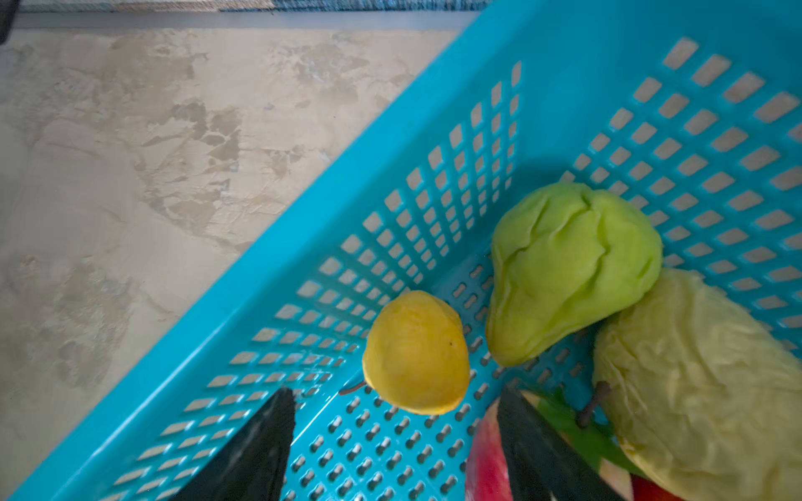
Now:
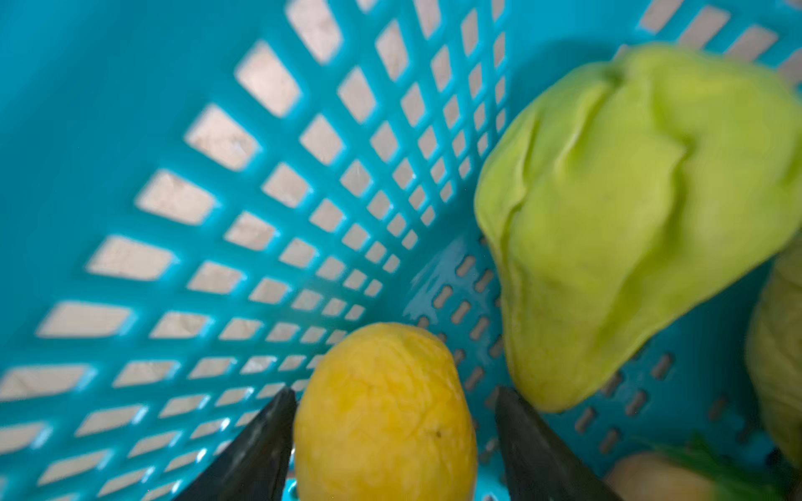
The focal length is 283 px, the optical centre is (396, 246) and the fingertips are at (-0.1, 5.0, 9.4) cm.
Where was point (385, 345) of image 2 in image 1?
[425, 299]
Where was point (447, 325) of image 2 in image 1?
[461, 309]
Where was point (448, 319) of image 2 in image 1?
[462, 305]
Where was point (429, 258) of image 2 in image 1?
[454, 264]
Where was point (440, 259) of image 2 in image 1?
[460, 265]
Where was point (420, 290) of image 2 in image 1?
[445, 284]
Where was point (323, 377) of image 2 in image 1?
[390, 309]
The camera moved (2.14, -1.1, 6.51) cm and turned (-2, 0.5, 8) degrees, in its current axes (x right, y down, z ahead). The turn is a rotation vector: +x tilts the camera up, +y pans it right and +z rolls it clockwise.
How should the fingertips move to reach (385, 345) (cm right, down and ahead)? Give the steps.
Match in image 1: (425, 299)
Lens distortion: small
With the camera's turn undone = (425, 299) rotated by (2, -0.5, -8) degrees = (429, 284)
Shift in y = 284 - 345 = -61 px
Pixels from centre = 284 - 246 = 38 px
Depth = (focal length * move down - pixels from centre * move ahead) / shift = (283 * (-1.1) - 38 * 6.51) / (-61) = (-311.3 - 247.38) / (-61) = -558.68 / (-61) = 9.2 cm
Right of the camera ≈ -0.4 cm
Down from the camera ≈ 3.0 cm
Offset = (right, down, depth) - fingertips = (-0.4, 3.0, 9.2) - (-0.1, 5.0, 9.4) = (-0.3, -2.0, -0.2) cm
Between the fingers? no
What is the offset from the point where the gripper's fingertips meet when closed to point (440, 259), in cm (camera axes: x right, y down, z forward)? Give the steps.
Match in image 1: (460, 265)
Lens distortion: small, but non-square pixels can throw off triangulation
Depth by eye ≈ 12.7 cm
Right of the camera = (x - centre x) * depth / focal length = (440 - 396) * 12.7 / 283 = 2.0 cm
Down from the camera = (y - centre y) * depth / focal length = (259 - 246) * 12.7 / 283 = 0.6 cm
Offset = (right, down, depth) - fingertips = (2.0, 0.6, 12.7) - (-0.1, 5.0, 9.4) = (2.1, -4.4, 3.3) cm
Between the fingers? no
